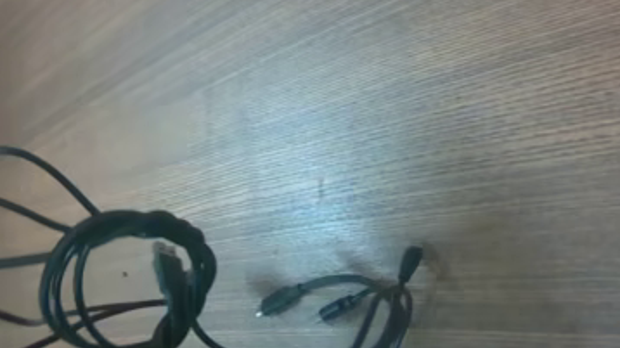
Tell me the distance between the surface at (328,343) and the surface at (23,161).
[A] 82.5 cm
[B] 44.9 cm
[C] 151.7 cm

B

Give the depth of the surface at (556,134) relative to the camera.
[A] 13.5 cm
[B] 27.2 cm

B

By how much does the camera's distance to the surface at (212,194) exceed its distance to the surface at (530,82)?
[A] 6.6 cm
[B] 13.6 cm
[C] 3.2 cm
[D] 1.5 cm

B

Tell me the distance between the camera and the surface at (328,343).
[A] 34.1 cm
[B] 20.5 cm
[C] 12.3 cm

A

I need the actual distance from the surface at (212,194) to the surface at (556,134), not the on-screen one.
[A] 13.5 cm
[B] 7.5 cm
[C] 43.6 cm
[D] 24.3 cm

D

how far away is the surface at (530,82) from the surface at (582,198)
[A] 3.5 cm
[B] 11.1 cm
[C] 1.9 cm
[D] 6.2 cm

D

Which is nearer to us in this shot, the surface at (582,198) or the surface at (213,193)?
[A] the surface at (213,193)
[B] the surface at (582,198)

B

